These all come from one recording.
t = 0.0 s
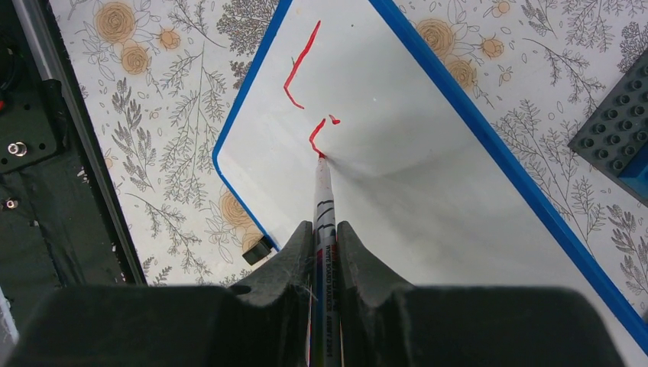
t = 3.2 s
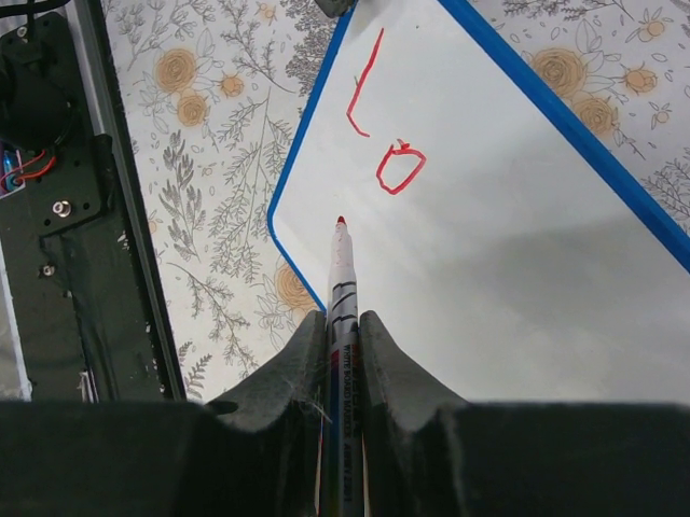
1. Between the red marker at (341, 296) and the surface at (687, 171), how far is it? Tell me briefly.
I get 28.6 cm.
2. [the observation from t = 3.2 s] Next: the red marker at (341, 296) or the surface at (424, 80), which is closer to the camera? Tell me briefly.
The red marker at (341, 296) is closer.
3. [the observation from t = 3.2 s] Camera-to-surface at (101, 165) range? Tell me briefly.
Approximately 40.1 cm.
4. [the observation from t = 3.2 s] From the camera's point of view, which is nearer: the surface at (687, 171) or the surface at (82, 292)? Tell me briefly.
The surface at (687, 171).
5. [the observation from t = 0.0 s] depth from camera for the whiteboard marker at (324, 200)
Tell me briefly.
Close to 15.6 cm.
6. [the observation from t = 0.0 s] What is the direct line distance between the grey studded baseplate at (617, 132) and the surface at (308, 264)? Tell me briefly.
It's about 33.5 cm.
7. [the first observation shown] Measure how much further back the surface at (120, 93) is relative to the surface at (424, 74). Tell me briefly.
19.1 cm more distance.
